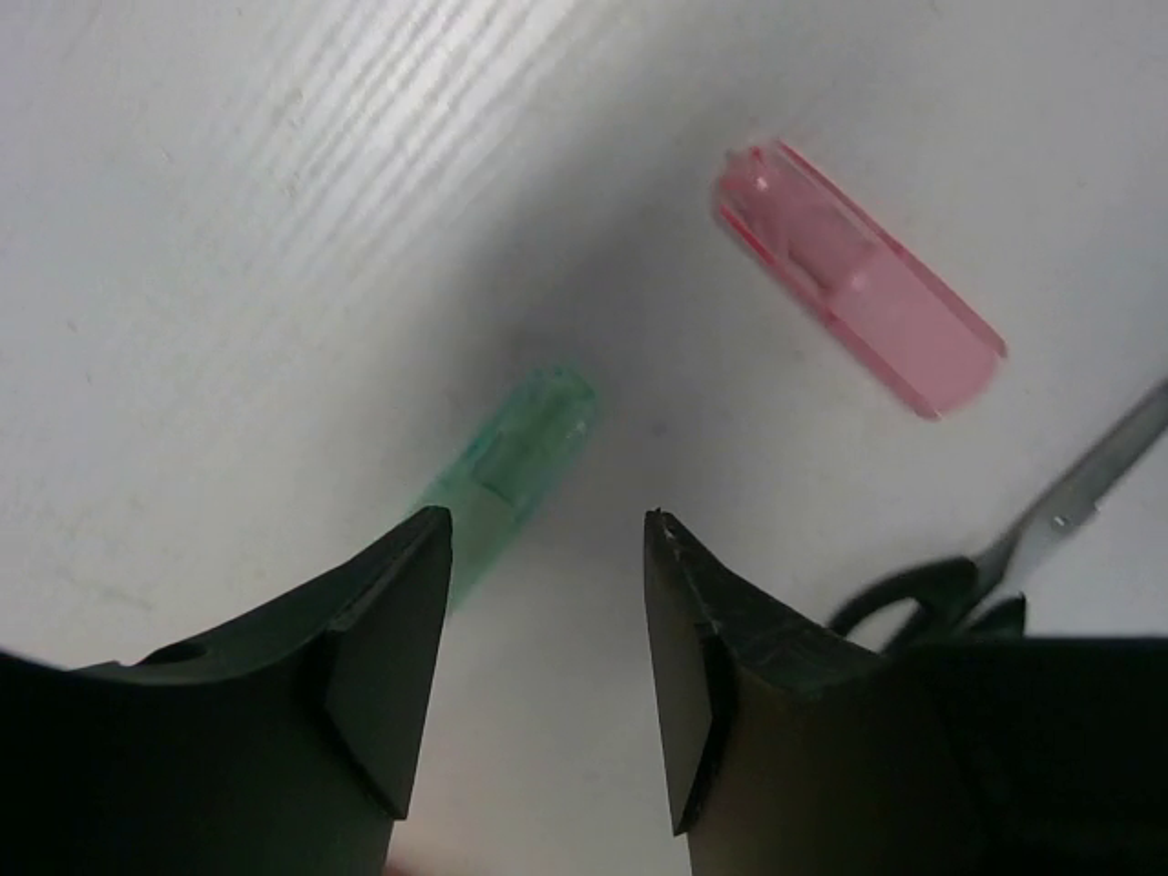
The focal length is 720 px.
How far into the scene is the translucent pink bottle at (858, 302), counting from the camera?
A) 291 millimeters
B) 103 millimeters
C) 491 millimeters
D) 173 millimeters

D

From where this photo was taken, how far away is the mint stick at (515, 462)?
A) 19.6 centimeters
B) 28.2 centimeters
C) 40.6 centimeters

A

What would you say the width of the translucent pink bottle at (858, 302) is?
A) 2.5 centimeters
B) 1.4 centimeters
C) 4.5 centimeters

A

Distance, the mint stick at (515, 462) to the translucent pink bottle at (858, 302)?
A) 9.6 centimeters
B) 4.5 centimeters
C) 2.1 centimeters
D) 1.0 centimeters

A

